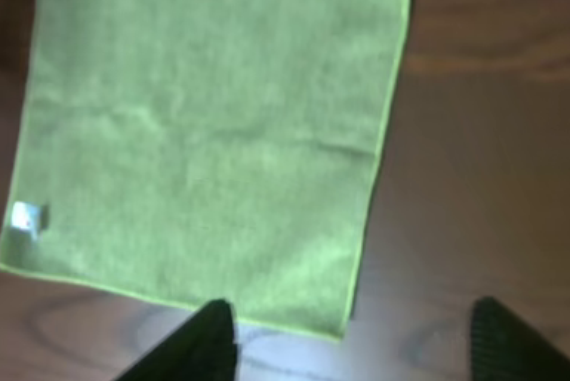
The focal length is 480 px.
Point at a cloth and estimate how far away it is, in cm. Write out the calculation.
Position in the image: (218, 39)
Edge pixels: (22, 116), (383, 143)
Size in pixels = √((383 − 22)² + (143 − 116)²) = 362 px
Real size ≈ 30.5 cm
Depth = focal length × real size ÷ size in pixels = 480 × 30.5 ÷ 362 = 40.4 cm
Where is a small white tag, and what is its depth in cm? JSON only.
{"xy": [27, 212], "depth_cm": 41.0}
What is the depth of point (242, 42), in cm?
37.3
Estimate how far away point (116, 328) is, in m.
0.405
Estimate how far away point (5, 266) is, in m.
0.416
